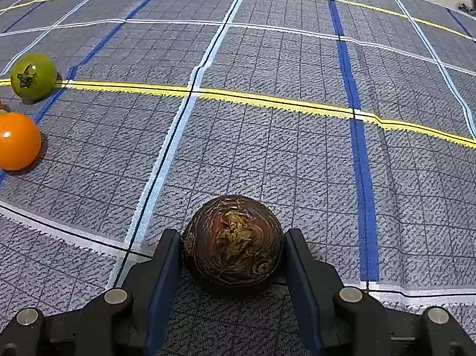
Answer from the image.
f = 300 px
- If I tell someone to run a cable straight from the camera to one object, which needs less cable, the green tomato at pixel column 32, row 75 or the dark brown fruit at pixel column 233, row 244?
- the dark brown fruit
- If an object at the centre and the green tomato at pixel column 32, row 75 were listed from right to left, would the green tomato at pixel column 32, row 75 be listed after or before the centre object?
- after
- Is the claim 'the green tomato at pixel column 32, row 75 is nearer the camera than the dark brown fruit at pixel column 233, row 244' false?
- yes
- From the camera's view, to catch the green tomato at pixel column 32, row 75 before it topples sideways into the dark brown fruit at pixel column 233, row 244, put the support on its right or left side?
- right
